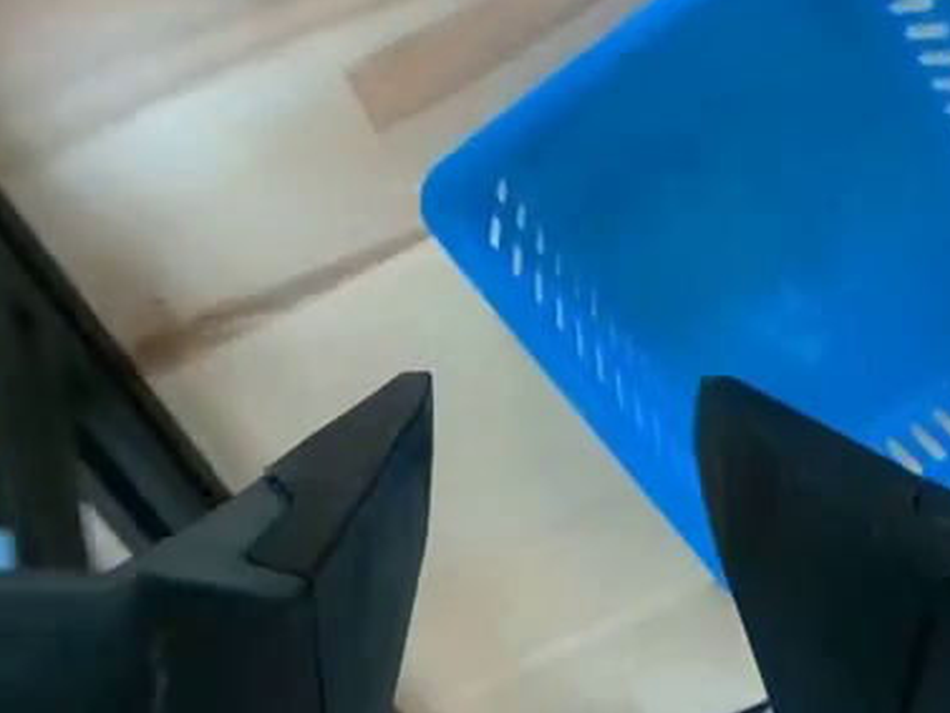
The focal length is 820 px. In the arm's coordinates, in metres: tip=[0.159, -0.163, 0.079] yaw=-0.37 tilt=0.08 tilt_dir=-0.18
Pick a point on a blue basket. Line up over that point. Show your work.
Blue basket: at (837, 197)
Going straight down, the gripper lands at: (518, 222)
Error right in the image ≈ 0.082 m
Error up in the image ≈ 0.005 m
Image right, in the arm's axes = (cos(yaw), sin(yaw)) = (cos(-0.37), sin(-0.37)) = (0.932, -0.362)
Image up, in the arm's axes = (-sin(yaw), cos(yaw)) = (0.362, 0.932)
Move = error right * image right + error up * image up = 0.082 * (0.932, -0.362) + 0.005 * (0.362, 0.932) = (0.078, -0.025) m
Target = tip + move = (0.159, -0.163) + (0.078, -0.025) = (0.237, -0.188) m
Length of the move = sqrt(0.078^2 + (-0.025)^2) = 0.082 m
Lined up before moving (within 0.02 m)? 0.082 >= 0.02, so no
